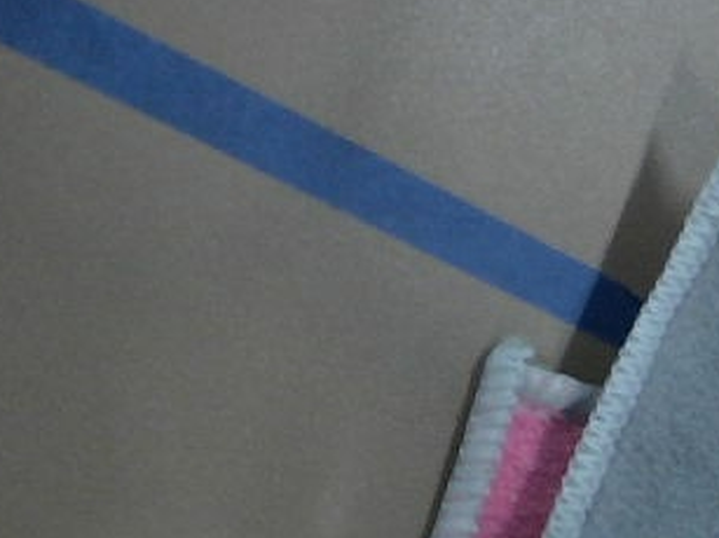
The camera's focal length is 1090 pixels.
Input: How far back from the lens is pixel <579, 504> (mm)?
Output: 171 mm
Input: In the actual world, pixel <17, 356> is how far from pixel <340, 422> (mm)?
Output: 47 mm
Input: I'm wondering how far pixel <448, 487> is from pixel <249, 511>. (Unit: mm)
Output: 32 mm
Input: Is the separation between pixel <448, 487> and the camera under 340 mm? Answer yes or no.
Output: yes
